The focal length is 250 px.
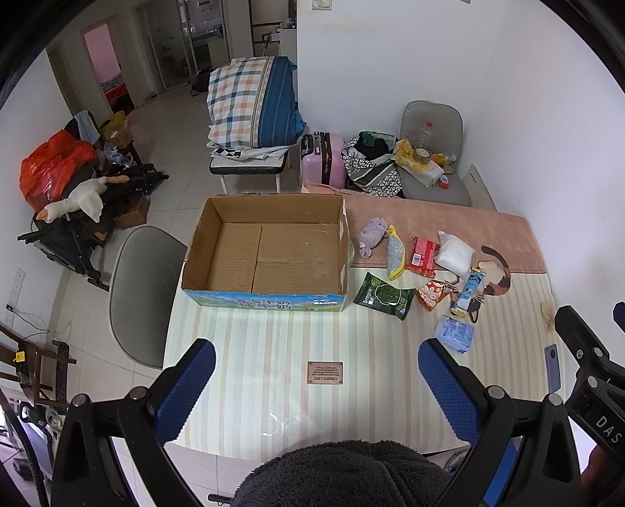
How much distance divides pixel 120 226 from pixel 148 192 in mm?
368

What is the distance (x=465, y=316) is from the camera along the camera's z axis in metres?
0.489

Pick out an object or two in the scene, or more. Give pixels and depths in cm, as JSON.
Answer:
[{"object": "open cardboard box", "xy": [270, 252], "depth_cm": 56.4}, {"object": "red packet", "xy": [421, 256], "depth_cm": 56.2}, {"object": "orange snack bag", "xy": [432, 294], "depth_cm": 51.5}, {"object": "white pack", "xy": [454, 254], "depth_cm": 53.8}, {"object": "light-blue tissue pack", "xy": [454, 334], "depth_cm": 44.7}, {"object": "blue-white tube", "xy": [468, 292], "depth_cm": 50.8}]

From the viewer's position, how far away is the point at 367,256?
0.564 m

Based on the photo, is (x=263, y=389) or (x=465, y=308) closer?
(x=263, y=389)

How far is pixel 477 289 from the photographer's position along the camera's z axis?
522 millimetres

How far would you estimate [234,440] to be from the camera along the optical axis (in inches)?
14.39

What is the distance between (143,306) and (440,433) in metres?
0.735

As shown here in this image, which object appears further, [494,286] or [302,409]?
[494,286]

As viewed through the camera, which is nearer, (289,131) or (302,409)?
(302,409)

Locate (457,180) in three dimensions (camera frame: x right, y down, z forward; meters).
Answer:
(0.792, -0.412, 1.135)

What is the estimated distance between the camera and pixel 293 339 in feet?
1.553

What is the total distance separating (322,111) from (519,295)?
116.6 centimetres

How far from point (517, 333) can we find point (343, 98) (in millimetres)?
1196

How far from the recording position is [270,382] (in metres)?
0.431

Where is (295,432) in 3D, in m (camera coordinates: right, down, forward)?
(-0.034, 0.345, 0.380)

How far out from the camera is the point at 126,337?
40.2cm

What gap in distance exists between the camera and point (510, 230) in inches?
26.50
